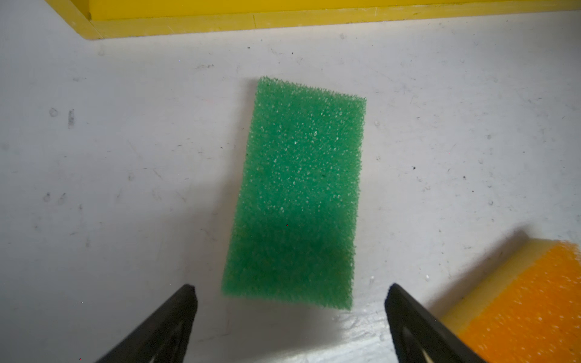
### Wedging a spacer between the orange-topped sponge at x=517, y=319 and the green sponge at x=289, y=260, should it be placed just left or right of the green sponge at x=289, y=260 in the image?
right

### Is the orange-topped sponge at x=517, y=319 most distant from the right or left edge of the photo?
left

